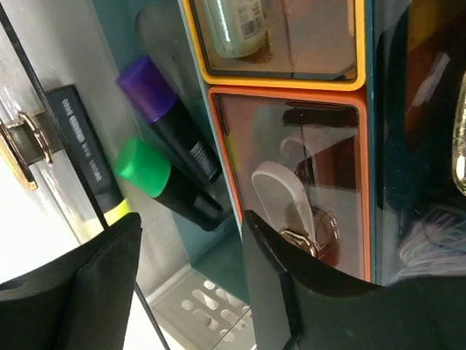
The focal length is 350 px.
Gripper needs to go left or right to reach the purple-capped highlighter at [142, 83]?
left
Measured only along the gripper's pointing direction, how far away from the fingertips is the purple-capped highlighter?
0.09 meters
